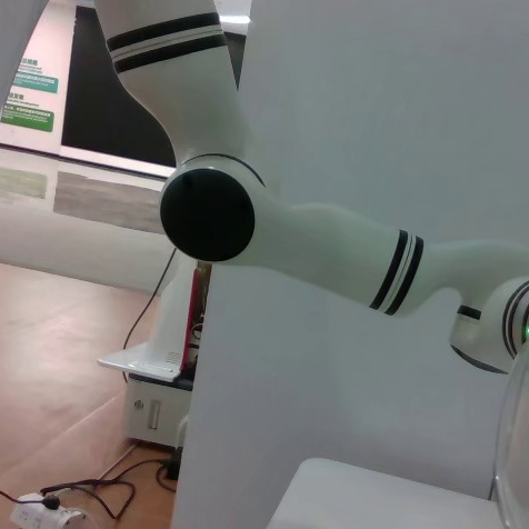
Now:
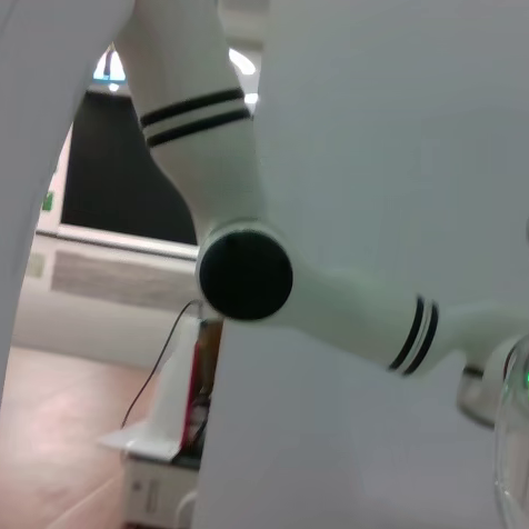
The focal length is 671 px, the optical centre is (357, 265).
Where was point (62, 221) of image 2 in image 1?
[64, 142]
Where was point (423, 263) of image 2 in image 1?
[420, 194]
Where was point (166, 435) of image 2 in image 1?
[166, 357]
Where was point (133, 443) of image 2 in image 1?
[135, 364]
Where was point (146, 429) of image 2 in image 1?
[147, 351]
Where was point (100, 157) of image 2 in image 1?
[100, 76]
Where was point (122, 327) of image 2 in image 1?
[124, 250]
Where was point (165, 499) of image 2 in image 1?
[165, 418]
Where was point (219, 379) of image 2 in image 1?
[211, 305]
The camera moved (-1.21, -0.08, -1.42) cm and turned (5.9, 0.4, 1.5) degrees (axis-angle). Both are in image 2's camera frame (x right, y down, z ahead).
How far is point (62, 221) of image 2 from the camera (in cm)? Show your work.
Match in image 1: (64, 142)
Lens distortion: small
Without the rotation = (64, 142) rotated by (-5.9, -0.4, -1.5) degrees = (60, 220)
Shift in x = 60 - 62 = -2 px, too small to triangulate
Depth by eye ≈ 487.8 cm
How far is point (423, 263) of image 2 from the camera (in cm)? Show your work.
Match in image 1: (420, 194)
Lens distortion: small
Without the rotation = (420, 194) rotated by (-5.9, -0.4, -1.5) degrees = (414, 262)
Shift in x = 414 - 423 = -9 px, too small to triangulate
Depth by eye ≈ 77.1 cm
